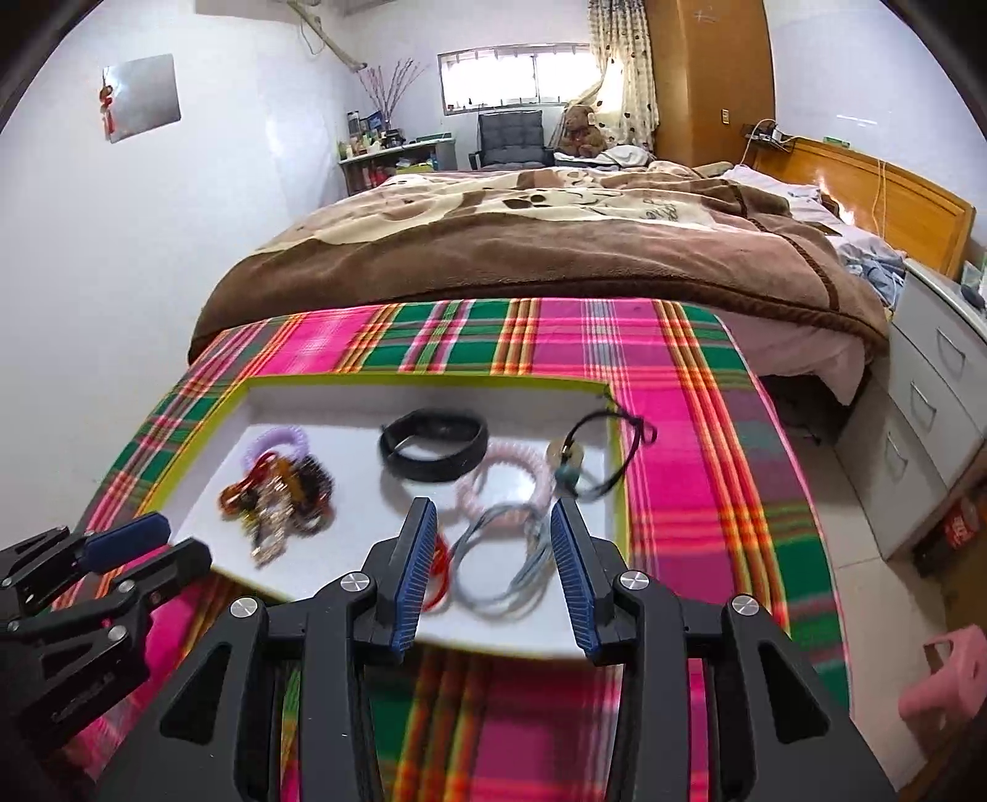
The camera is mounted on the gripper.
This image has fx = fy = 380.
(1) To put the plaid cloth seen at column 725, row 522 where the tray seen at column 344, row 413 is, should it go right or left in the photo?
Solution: left
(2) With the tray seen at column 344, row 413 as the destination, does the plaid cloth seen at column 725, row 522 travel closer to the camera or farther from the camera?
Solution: farther
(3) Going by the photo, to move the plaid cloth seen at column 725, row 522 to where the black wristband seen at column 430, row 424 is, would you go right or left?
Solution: left
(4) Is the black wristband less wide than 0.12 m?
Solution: yes
